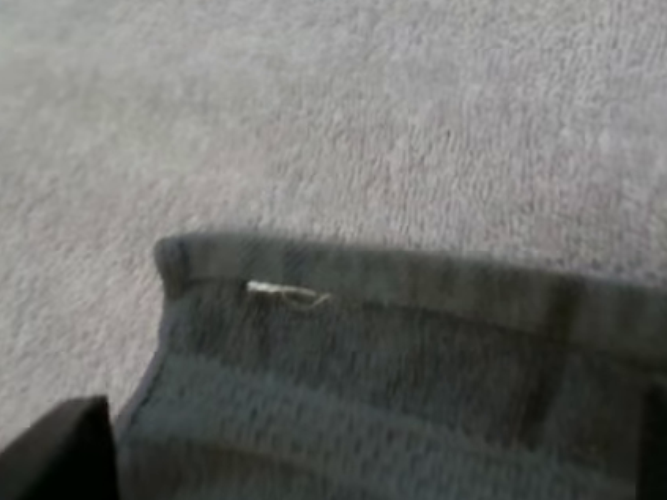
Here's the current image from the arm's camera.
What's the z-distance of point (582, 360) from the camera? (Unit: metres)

0.258

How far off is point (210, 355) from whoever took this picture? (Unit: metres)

0.299

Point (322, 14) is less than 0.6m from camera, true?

Yes.

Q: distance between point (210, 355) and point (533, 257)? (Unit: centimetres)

10.4

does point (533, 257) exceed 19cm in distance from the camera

Yes.

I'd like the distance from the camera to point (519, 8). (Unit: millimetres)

285

